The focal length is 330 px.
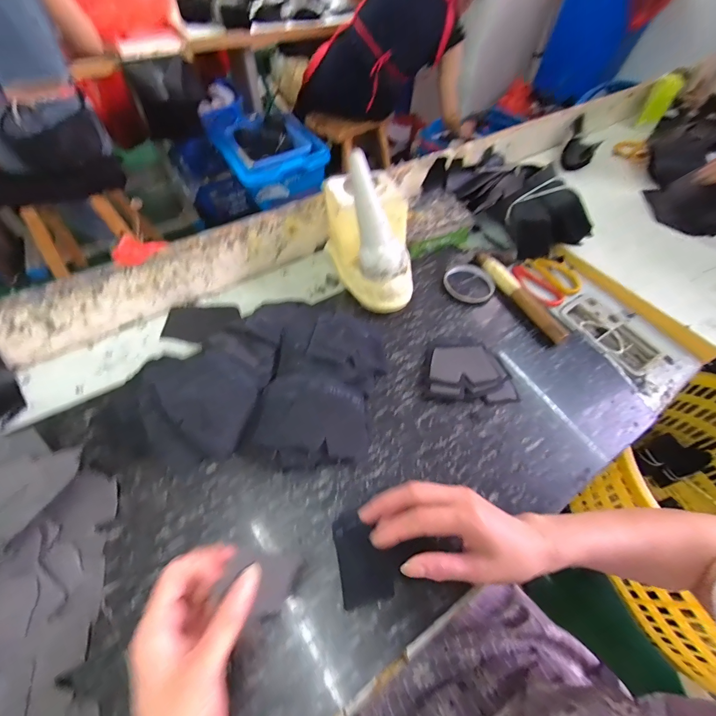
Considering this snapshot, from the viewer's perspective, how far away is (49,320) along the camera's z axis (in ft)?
1.414

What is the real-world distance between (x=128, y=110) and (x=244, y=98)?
60.0 cm

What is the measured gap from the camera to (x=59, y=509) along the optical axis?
1.071 ft

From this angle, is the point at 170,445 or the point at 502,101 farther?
the point at 502,101

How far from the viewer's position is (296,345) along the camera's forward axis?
0.413 meters

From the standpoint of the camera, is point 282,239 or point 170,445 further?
point 282,239

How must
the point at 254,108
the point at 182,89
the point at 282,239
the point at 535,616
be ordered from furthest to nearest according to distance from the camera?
the point at 254,108, the point at 182,89, the point at 282,239, the point at 535,616

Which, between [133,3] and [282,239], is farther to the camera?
[133,3]

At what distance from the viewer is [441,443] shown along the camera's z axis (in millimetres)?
394

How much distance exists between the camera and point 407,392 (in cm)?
42.9

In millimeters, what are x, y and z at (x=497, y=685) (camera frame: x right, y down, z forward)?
(152, 355, 358)

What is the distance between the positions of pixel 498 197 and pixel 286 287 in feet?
1.316

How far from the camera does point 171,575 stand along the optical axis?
230 mm

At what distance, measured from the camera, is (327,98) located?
1434 mm

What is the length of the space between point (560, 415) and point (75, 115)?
62.86 inches

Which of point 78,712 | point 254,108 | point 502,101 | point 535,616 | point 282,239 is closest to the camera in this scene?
point 78,712

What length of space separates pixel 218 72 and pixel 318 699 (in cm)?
237.8

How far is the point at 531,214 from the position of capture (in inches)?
23.25

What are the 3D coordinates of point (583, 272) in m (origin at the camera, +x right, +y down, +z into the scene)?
(0.407, -0.154, 0.598)

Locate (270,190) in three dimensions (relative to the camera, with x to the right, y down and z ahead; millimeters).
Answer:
(-383, -731, 1447)

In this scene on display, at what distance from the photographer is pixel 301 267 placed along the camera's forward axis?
0.585m

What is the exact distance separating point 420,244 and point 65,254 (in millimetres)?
1695

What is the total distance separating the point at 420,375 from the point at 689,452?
854 millimetres
